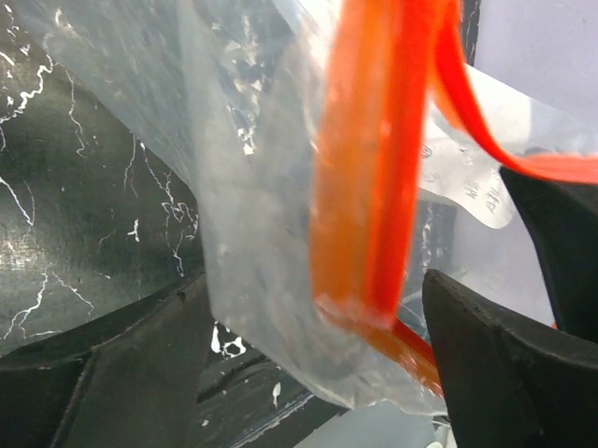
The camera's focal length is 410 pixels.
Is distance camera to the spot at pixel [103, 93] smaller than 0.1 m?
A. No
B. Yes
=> A
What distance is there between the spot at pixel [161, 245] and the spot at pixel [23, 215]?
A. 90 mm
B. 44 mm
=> A
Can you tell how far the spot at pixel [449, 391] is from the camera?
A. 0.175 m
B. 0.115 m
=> B
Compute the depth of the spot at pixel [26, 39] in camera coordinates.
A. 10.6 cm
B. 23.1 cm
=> B
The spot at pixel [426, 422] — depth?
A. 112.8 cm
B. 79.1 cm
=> B
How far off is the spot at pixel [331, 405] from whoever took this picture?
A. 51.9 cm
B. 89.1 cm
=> A
